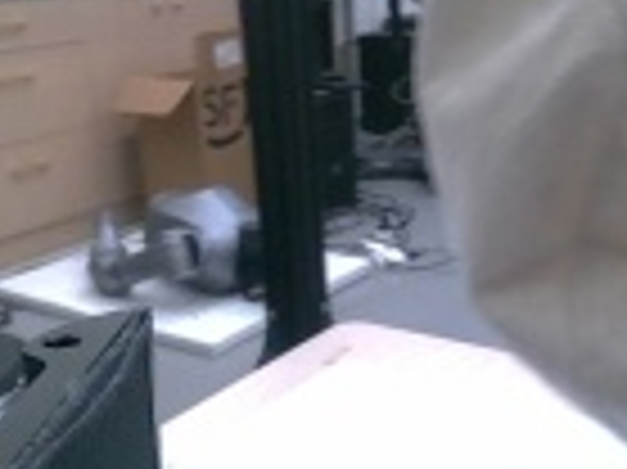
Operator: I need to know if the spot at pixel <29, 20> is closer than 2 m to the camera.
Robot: No.
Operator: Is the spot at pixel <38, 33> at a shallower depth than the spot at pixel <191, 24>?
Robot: Yes.
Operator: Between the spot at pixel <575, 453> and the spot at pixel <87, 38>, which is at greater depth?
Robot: The spot at pixel <87, 38>.
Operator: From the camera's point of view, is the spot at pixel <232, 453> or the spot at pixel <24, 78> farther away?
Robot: The spot at pixel <24, 78>.
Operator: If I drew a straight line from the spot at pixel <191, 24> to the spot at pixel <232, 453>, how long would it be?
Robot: 3.4 m.
